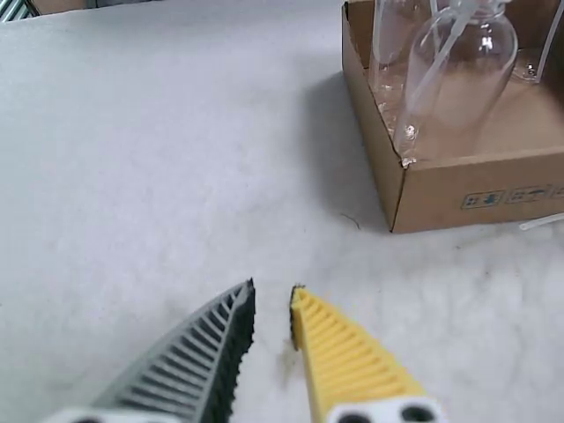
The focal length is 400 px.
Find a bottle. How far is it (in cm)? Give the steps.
Location: (463, 55)
Edges: (407, 73), (502, 92)
Span in the image = √((502 - 407)² + (92 - 73)²) = 97 px
Real span ≈ 4.0 cm
Distance from the camera = focal length × real span / span in the image = 400 × 4.0 / 97 = 16.5 cm
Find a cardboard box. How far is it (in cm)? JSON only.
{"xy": [509, 180], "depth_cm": 17.6}
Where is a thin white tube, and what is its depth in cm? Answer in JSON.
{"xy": [549, 40], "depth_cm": 27.6}
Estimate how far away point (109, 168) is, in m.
0.249
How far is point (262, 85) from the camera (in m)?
0.286
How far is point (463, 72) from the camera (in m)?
0.160
